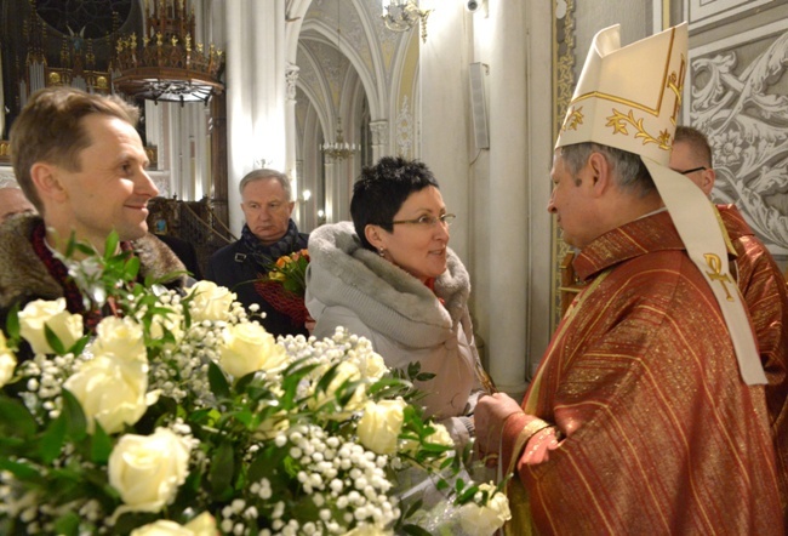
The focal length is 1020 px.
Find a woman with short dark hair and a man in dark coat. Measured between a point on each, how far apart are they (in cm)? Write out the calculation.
Woman with short dark hair: pixel (401, 286), depth ≈ 234.6 cm
Man in dark coat: pixel (262, 251), depth ≈ 344.1 cm
Gap in the image plane ≈ 47.4 cm
Depth gap = 344.1 − 234.6 = 109.5 cm
Total distance = √(gap in the image plane² + depth gap²) = √(47.4² + 109.5²) = 119.3 cm
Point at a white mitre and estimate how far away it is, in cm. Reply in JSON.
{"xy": [647, 130], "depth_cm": 211.0}
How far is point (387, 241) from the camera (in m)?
2.44
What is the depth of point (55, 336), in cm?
138.3
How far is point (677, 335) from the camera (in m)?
1.93
